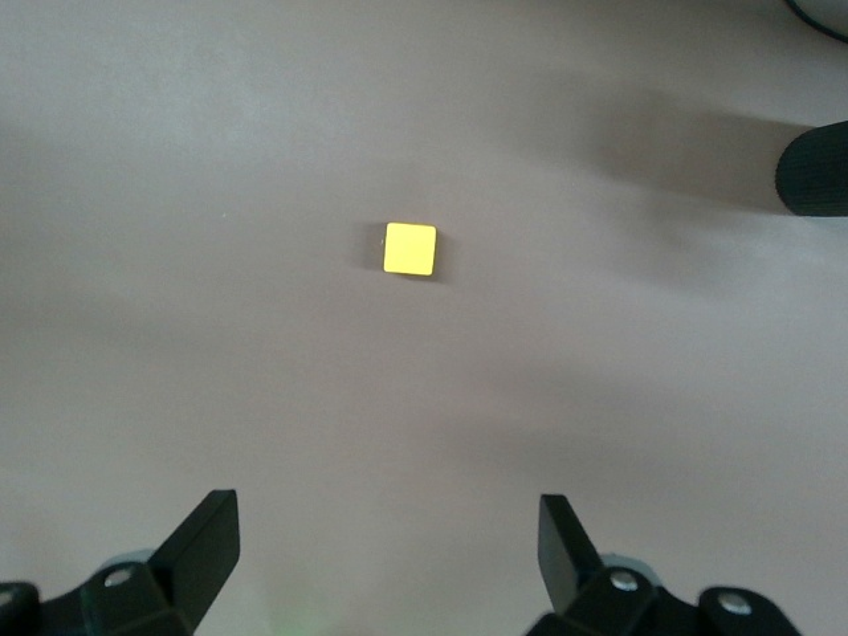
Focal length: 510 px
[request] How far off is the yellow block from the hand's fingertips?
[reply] About 38.4 cm.
